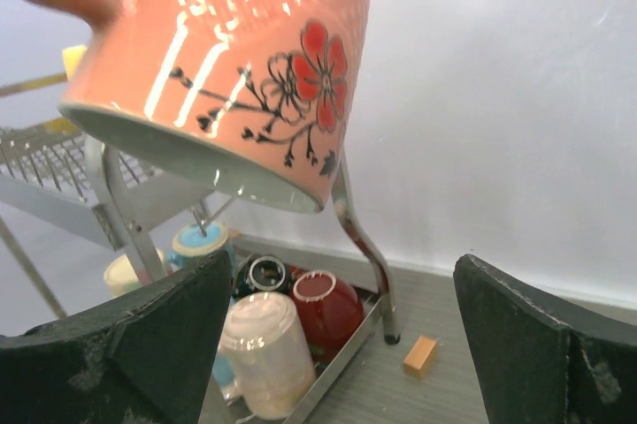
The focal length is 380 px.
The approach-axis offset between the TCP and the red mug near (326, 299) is 14.6 centimeters.
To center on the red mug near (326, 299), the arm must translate left.
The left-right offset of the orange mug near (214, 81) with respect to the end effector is 3.0 centimeters to the left.
